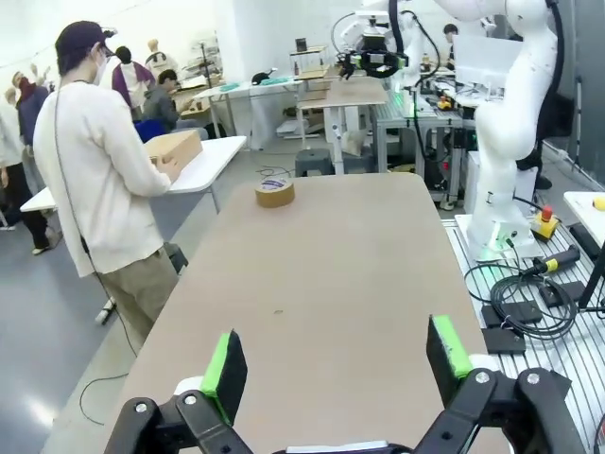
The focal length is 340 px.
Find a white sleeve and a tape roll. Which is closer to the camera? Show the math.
White sleeve: pixel (123, 144), depth ≈ 80.0 cm
Tape roll: pixel (274, 193), depth ≈ 92.0 cm
Comparison: 80.0 < 92.0
Closer: white sleeve
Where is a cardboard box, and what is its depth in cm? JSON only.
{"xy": [181, 146], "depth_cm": 130.8}
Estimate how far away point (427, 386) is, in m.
0.447
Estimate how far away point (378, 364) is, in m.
0.493
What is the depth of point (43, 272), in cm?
235.5
